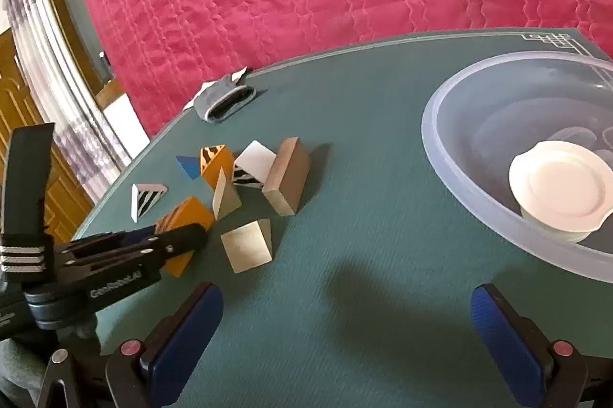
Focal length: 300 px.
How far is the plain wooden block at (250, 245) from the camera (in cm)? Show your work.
Physical size: about 2.7 cm
Endpoints: (244, 226), (258, 266)
Size in the image = sqrt((258 - 244)^2 + (266 - 226)^2) = 42 px
Distance = focal length * physical size / size in the image = 300 * 2.7 / 42 = 19.3 cm
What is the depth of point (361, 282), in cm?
14.8
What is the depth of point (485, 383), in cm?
9.2
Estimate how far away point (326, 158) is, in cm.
23.8
